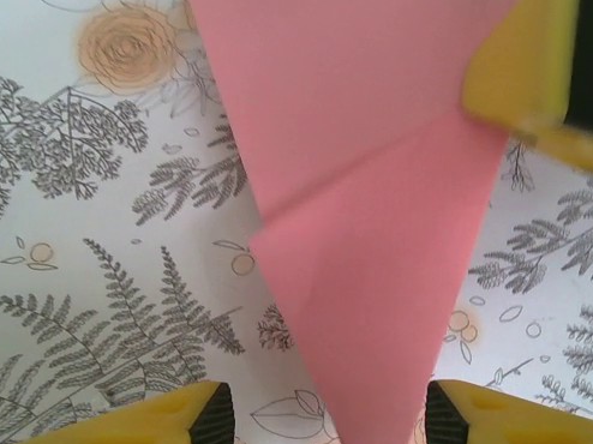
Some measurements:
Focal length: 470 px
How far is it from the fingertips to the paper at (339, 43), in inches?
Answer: 4.0 inches.
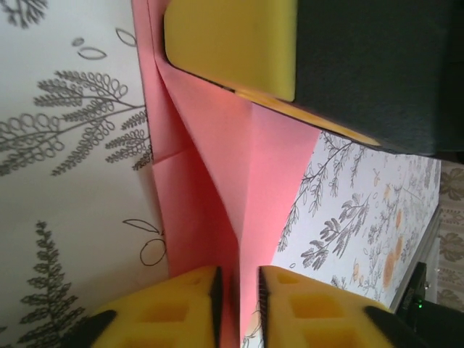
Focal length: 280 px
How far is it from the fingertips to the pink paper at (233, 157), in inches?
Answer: 1.6 inches.
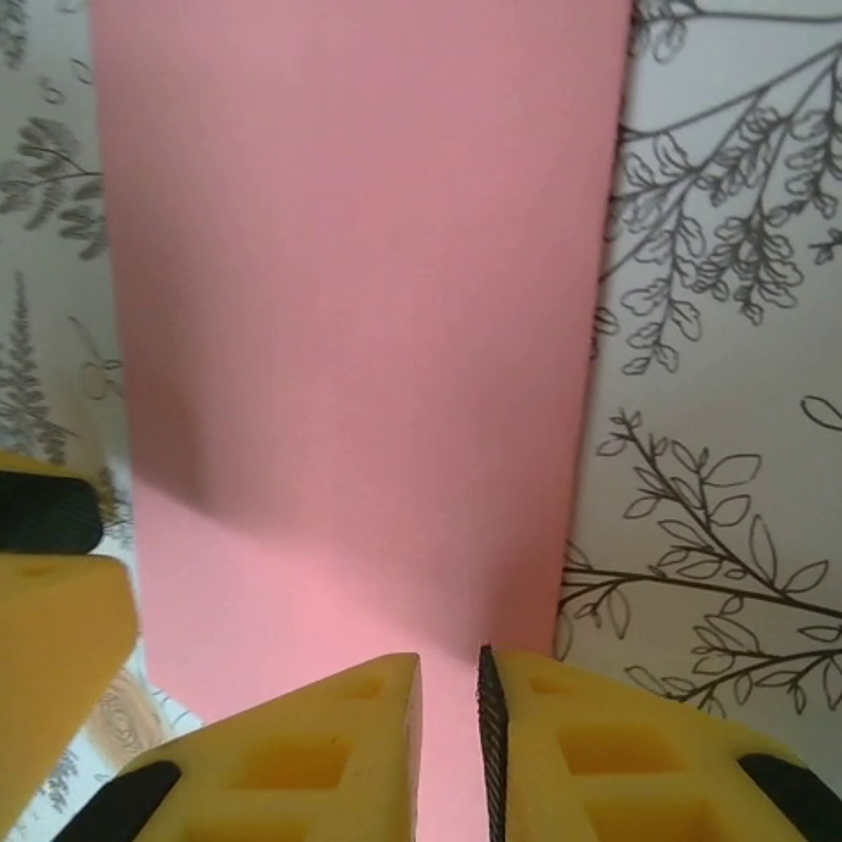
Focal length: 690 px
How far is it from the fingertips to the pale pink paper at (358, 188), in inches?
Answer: 2.7 inches.
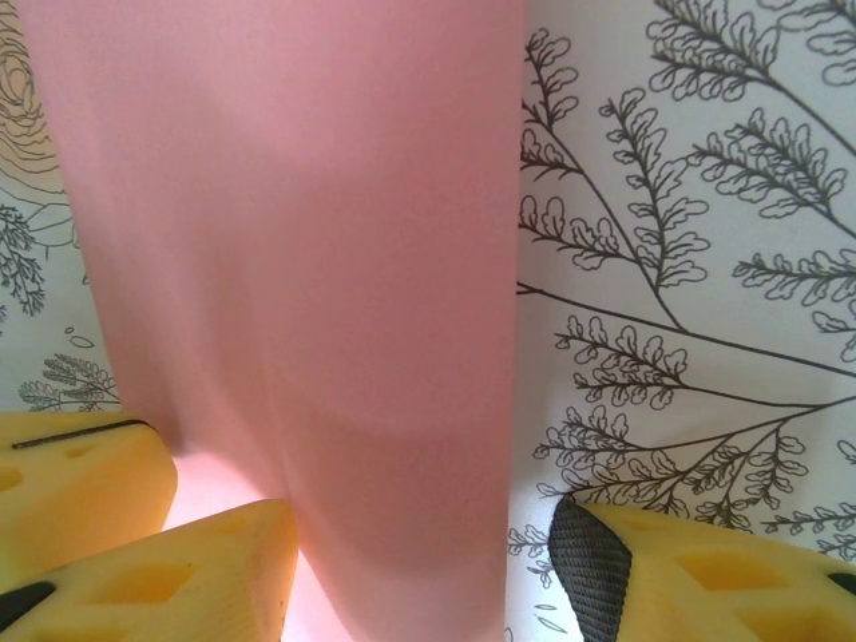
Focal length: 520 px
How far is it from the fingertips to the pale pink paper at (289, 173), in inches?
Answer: 2.5 inches.
